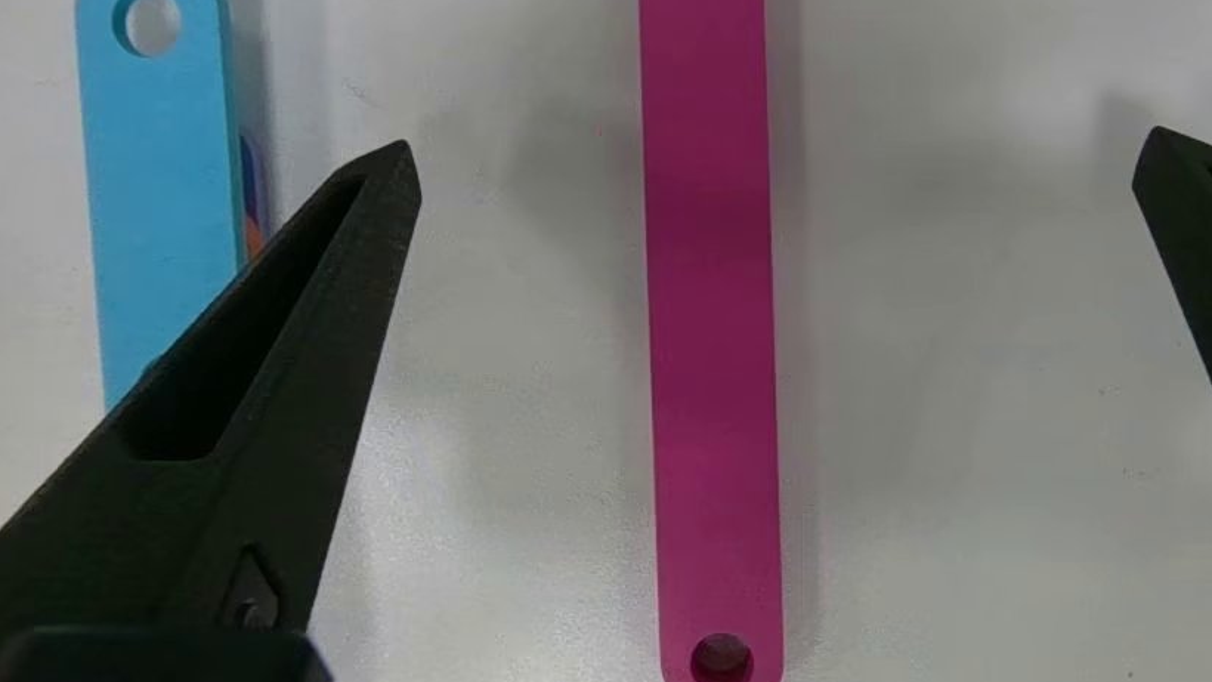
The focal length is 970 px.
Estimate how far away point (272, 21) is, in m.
0.142
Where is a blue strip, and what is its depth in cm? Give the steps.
Position in the image: (154, 101)
Endpoints: (88, 181), (240, 170)
Size in the image = sqrt((240 - 88)^2 + (181 - 170)^2) = 152 px
Actual size ≈ 2.1 cm
Distance from the camera = focal length * actual size / size in the image = 970 * 2.1 / 152 = 13.4 cm
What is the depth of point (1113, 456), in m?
0.141
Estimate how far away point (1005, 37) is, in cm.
14.2
